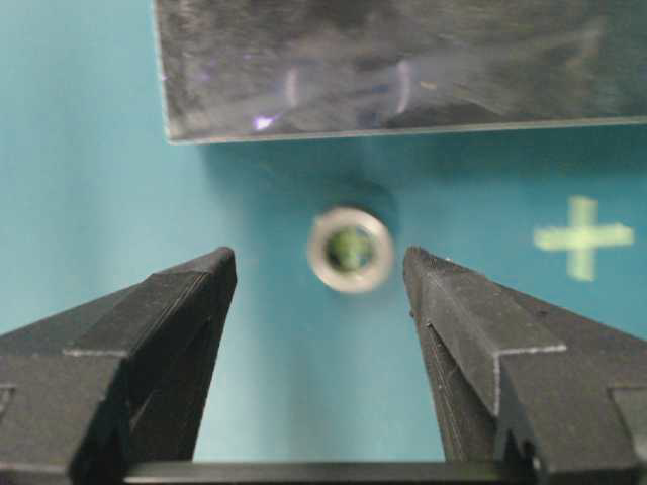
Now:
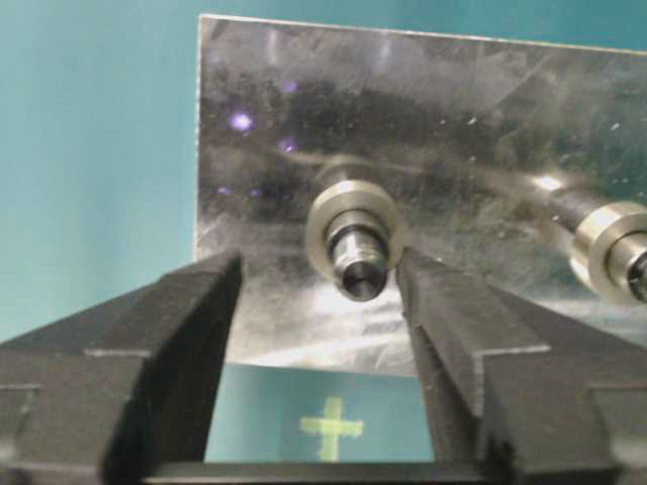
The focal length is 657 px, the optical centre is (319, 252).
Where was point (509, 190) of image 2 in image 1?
out of view
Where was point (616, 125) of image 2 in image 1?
out of view
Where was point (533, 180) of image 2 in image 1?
out of view
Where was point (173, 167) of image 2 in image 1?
out of view
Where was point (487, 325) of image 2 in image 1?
on the gripper
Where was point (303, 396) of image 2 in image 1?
[311, 209]
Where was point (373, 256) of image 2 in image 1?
moved
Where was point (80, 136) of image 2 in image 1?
out of view
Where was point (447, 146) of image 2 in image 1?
out of view
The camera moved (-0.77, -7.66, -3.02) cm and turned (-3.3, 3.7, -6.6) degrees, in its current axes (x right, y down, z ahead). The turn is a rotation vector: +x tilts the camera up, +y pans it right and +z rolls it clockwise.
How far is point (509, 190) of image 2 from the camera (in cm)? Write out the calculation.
In image 1: out of view, so can't triangulate
Depth by eye ≈ 18.3 cm
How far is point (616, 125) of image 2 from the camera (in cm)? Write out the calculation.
In image 1: out of view, so can't triangulate
Depth by eye ≈ 17.8 cm
